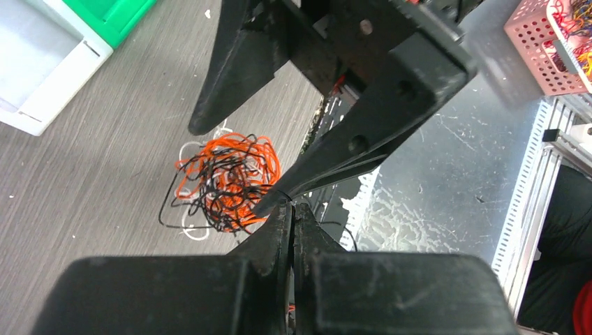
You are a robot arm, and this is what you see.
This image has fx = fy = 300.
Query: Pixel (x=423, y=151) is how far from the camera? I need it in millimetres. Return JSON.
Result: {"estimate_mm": 531}
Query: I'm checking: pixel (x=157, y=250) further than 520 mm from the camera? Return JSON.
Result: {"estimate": false}
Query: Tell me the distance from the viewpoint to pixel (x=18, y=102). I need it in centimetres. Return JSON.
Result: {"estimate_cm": 31.9}
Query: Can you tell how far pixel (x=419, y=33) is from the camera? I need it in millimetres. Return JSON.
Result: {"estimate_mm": 94}
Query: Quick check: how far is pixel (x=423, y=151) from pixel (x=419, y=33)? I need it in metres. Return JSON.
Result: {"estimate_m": 0.476}
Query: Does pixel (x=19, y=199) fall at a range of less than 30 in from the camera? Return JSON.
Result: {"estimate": true}
